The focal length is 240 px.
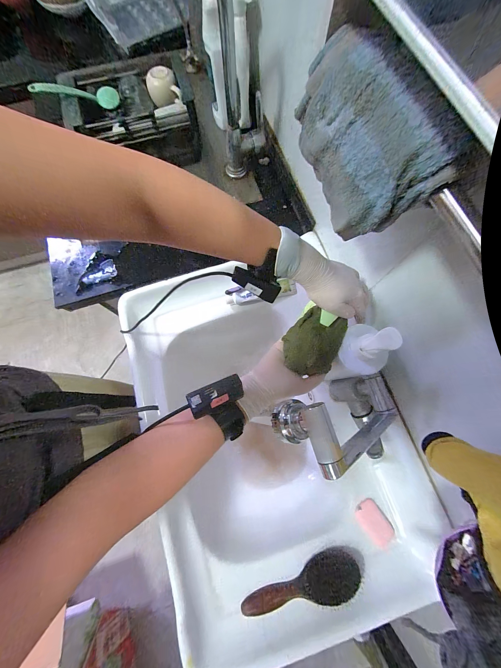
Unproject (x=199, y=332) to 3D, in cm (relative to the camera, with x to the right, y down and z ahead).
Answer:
(-12.0, -0.3, 55.7)

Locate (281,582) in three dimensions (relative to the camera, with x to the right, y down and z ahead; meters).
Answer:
(0.055, 0.443, 0.419)

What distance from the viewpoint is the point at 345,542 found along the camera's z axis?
17.13 inches

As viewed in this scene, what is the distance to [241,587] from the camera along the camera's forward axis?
42.4cm

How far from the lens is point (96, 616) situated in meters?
0.836

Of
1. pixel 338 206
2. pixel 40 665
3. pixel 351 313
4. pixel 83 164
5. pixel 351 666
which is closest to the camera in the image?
pixel 83 164

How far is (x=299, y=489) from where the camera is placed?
522mm

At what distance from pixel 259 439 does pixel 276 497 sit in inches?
5.08

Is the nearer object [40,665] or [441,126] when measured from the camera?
[441,126]

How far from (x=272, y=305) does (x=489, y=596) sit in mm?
493

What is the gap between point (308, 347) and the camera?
339 mm

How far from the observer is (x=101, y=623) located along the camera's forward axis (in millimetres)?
866

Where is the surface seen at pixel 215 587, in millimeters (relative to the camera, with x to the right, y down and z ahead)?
(-63, 458, 425)

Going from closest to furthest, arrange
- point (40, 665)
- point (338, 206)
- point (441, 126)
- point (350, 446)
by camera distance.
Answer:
point (441, 126)
point (338, 206)
point (350, 446)
point (40, 665)

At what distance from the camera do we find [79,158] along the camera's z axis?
0.606 ft

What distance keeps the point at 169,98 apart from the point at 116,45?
213mm

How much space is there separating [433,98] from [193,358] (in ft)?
1.710

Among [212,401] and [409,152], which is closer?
[409,152]

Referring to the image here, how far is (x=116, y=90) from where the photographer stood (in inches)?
27.73

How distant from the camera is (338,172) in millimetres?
231

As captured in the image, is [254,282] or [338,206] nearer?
[338,206]

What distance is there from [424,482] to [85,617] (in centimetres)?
123.2

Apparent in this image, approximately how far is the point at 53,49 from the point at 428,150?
1344mm
